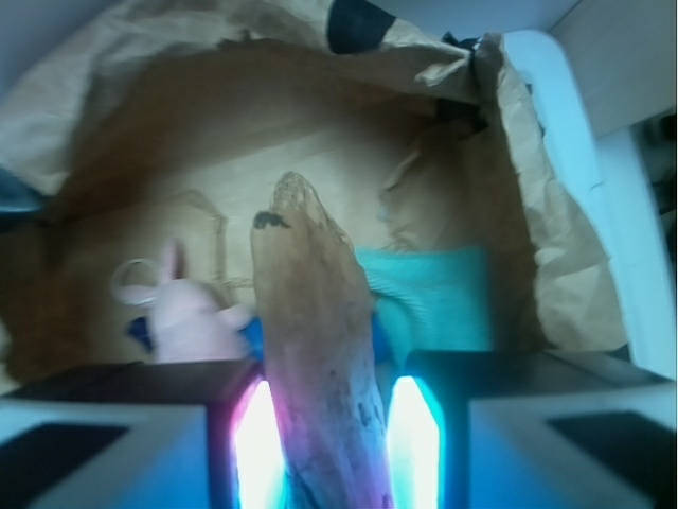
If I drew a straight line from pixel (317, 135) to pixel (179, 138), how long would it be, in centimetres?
7.5 centimetres
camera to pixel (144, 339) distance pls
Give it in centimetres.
18.8 centimetres
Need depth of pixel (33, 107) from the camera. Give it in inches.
4.3 inches
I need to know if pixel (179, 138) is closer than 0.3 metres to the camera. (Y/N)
Y
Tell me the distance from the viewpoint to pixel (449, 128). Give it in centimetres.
20.0 centimetres
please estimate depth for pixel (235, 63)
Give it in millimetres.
147 millimetres
